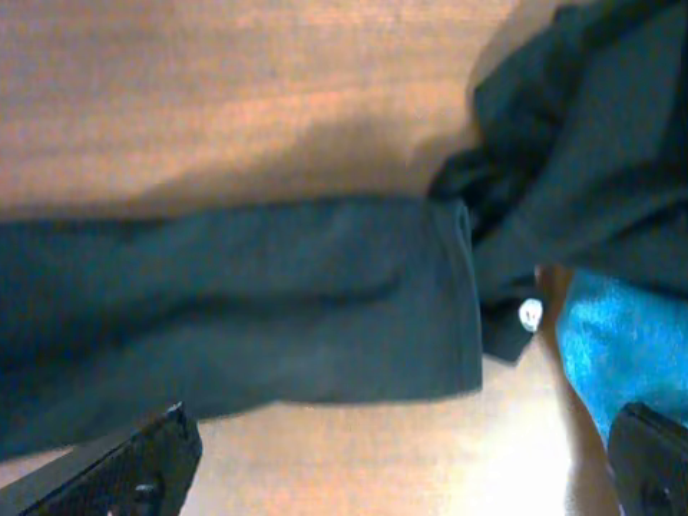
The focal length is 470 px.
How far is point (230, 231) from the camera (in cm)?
27.6
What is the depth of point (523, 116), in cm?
28.1
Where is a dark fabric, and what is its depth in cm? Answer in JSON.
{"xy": [225, 310], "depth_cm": 28.5}
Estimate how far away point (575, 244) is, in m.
0.254
